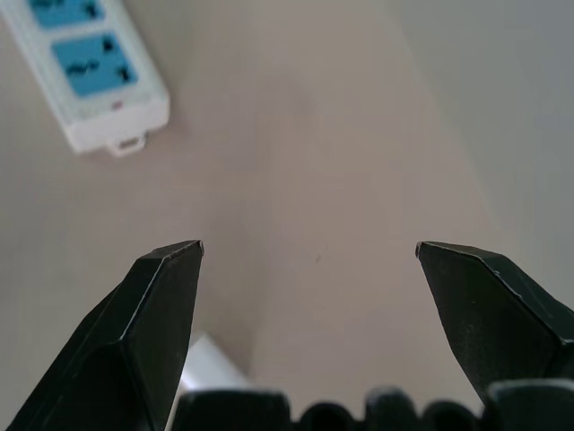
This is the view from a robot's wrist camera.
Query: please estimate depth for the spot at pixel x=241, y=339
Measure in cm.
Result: 21.6 cm
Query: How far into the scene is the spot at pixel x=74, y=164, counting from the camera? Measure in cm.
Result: 20.7 cm
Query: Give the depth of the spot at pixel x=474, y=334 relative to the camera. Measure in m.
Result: 0.077 m
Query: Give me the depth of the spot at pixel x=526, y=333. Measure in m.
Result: 0.063 m
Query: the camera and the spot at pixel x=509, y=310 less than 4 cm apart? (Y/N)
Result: N
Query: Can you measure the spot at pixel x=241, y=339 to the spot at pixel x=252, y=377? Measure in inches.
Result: 0.9 in
